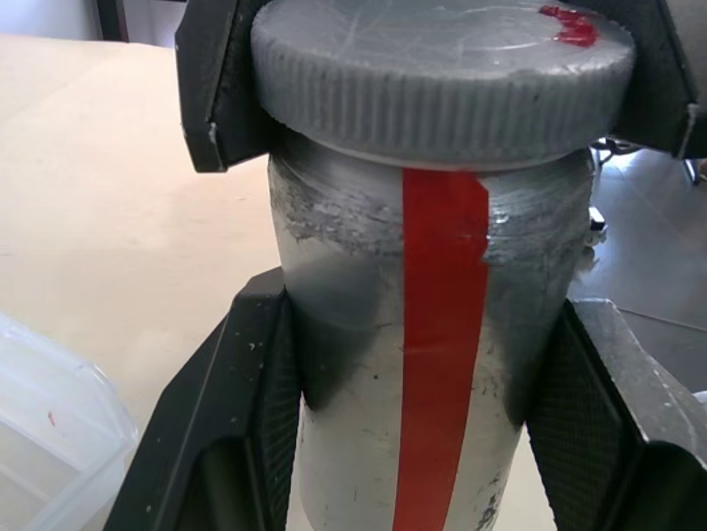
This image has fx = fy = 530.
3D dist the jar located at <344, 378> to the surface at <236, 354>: 1.5 cm
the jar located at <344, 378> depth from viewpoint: 7.4 cm
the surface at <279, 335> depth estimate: 7.3 cm
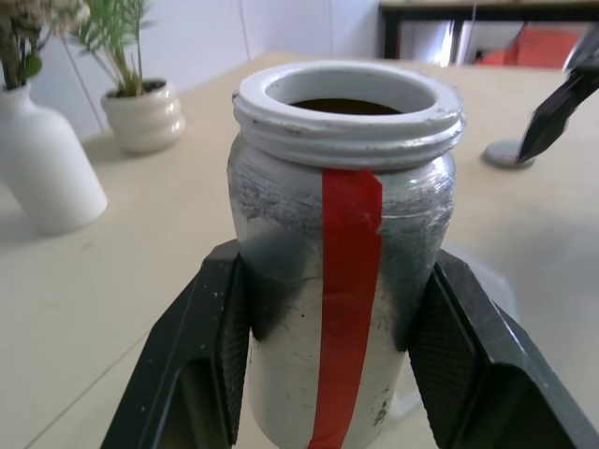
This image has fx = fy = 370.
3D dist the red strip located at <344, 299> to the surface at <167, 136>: 50.3 cm
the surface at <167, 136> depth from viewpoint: 51.0 cm
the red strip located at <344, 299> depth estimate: 6.7 cm
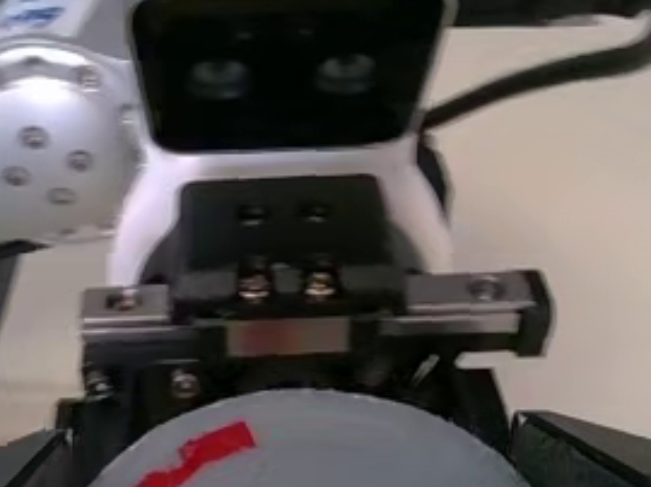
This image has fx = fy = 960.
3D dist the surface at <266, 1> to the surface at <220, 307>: 4.7 cm
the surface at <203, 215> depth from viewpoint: 15.5 cm
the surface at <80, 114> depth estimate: 22.3 cm
